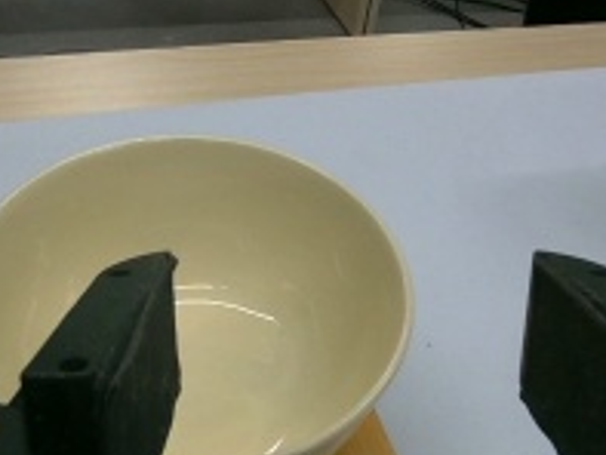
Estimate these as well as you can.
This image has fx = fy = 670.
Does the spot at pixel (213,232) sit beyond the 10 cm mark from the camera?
yes

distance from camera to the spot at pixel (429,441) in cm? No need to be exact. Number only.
23

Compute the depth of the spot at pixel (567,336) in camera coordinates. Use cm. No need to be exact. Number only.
9

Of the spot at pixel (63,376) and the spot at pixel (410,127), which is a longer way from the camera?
spot at pixel (410,127)

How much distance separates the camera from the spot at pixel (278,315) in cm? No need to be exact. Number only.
23

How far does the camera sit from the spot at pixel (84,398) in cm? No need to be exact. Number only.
7

